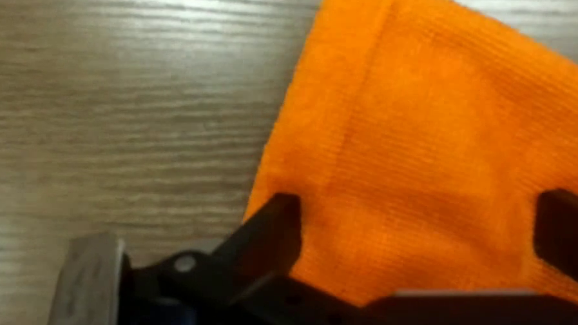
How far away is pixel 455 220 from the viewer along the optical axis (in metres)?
0.152

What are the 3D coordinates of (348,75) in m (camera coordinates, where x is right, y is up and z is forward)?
(0.019, 0.028, 0.148)

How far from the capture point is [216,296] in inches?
4.22

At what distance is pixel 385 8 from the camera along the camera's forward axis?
145 mm

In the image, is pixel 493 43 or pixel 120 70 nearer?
pixel 493 43

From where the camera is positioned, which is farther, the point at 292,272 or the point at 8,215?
the point at 8,215

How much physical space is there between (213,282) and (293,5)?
95 mm

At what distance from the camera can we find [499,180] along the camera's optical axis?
0.150 meters

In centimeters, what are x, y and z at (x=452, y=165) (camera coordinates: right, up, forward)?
(5.3, -0.1, 14.9)

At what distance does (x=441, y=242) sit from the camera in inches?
6.10

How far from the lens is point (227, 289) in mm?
107

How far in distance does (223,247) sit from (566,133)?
108 millimetres

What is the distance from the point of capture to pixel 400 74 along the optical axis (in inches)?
5.86

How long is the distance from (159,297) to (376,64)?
9.3 cm

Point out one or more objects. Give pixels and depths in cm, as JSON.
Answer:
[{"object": "orange towel", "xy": [447, 129], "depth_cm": 14.8}]

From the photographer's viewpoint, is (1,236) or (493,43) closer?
(493,43)

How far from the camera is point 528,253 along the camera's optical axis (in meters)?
0.153

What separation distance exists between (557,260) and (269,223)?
0.093 meters
